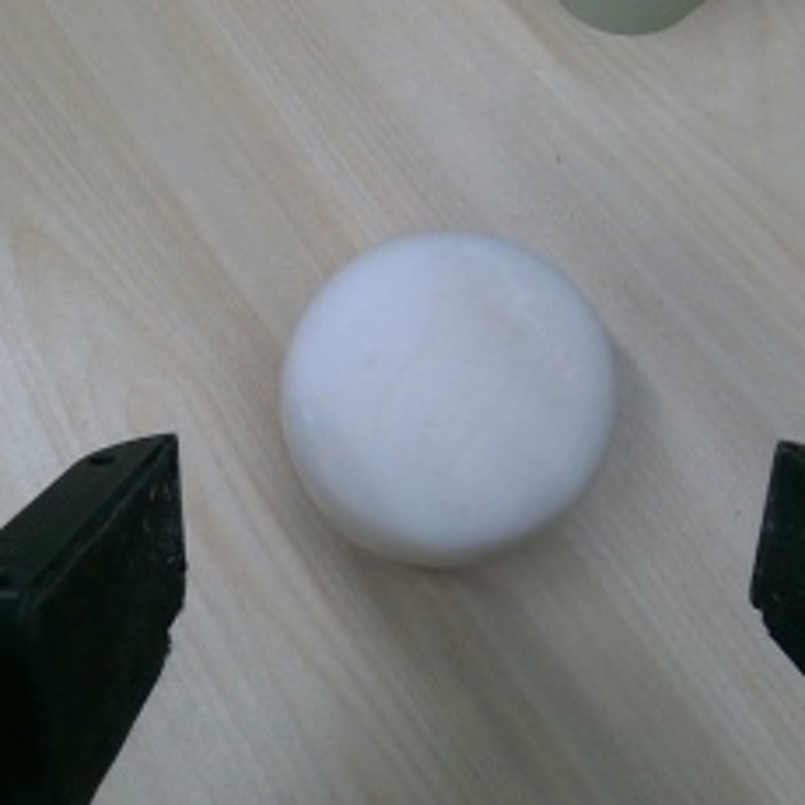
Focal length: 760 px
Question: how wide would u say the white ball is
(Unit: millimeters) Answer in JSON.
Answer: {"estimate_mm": 61}

